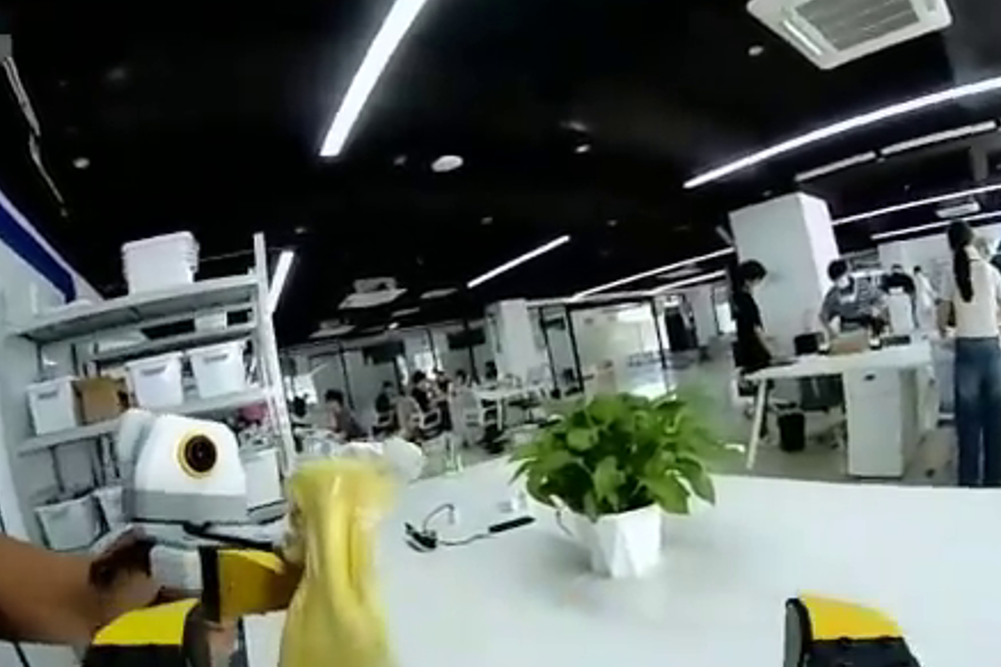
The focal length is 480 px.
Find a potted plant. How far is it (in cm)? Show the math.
Position in the image: (624, 461)
Opposite edges: (575, 517), (696, 411)
Apparent size = √((696 − 575)² + (517 − 411)²) = 161 px
Actual size ≈ 27.4 cm
Distance from the camera = focal length × actual size ÷ apparent size = 480 × 27.4 ÷ 161 = 81.7 cm
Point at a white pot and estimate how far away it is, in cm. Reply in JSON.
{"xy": [624, 544], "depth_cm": 78.1}
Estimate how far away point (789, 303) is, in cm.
459.2
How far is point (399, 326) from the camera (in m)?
6.200
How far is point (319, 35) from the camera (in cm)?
170.8
